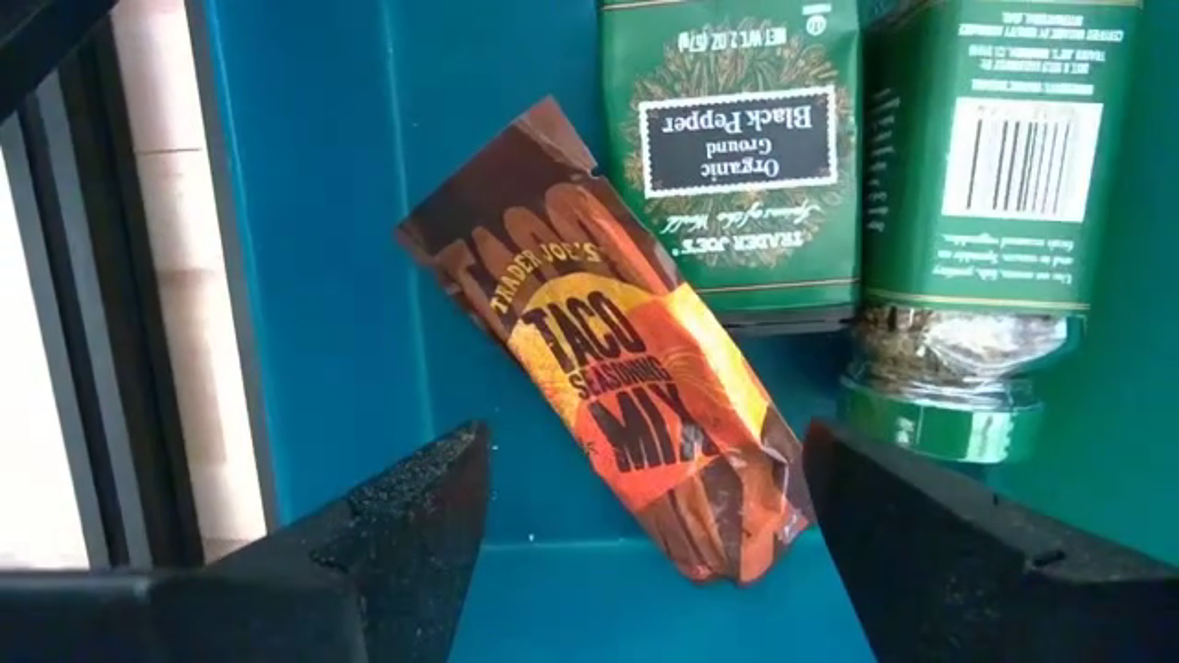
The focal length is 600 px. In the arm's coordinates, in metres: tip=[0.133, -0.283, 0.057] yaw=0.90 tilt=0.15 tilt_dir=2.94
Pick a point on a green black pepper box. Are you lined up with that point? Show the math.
Green black pepper box: pixel (737, 150)
Spot straight below the gripper: (647, 383)
Offset right in the image ≈ 0.020 m
Offset up in the image ≈ 0.055 m
Image right, in the arm's axes = (cos(yaw), sin(yaw)) = (cos(0.90), sin(0.90)) = (0.622, 0.783)
Image up, in the arm's axes = (-sin(yaw), cos(yaw)) = (-0.783, 0.622)
Move = offset right × image right + offset up × image up = 0.020 × (0.622, 0.783) + 0.055 × (-0.783, 0.622) = (-0.031, 0.050) m
Target = tip + move = (0.133, -0.283) + (-0.031, 0.050) = (0.102, -0.233) m
Distance to move = √((-0.031)² + 0.050²) = 0.059 m
Lined up (within 0.02 m)? 0.059 ≥ 0.02, so no
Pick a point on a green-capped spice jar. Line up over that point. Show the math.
Green-capped spice jar: pixel (977, 220)
Spot straight below the gripper: (647, 383)
Offset right in the image ≈ 0.070 m
Offset up in the image ≈ 0.040 m
Image right, in the arm's axes = (cos(yaw), sin(yaw)) = (cos(0.90), sin(0.90)) = (0.622, 0.783)
Image up, in the arm's axes = (-sin(yaw), cos(yaw)) = (-0.783, 0.622)
Move = offset right × image right + offset up × image up = 0.070 × (0.622, 0.783) + 0.040 × (-0.783, 0.622) = (0.012, 0.080) m
Target = tip + move = (0.133, -0.283) + (0.012, 0.080) = (0.145, -0.203) m
Distance to move = √(0.012² + 0.080²) = 0.081 m
Already lined up (within 0.02 m)? 0.081 ≥ 0.02, so no
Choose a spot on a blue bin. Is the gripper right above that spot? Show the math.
Blue bin: pixel (369, 220)
Spot straight below the gripper: (647, 383)
Offset right in the image ≈ -0.077 m
Offset up in the image ≈ 0.040 m
Image right, in the arm's axes = (cos(yaw), sin(yaw)) = (cos(0.90), sin(0.90)) = (0.622, 0.783)
Image up, in the arm's axes = (-sin(yaw), cos(yaw)) = (-0.783, 0.622)
Move = offset right × image right + offset up × image up = -0.077 × (0.622, 0.783) + 0.040 × (-0.783, 0.622) = (-0.079, -0.035) m
Target = tip + move = (0.133, -0.283) + (-0.079, -0.035) = (0.054, -0.318) m
Distance to move = √((-0.079)² + (-0.035)²) = 0.086 m
Lined up (within 0.02 m)? 0.086 ≥ 0.02, so no
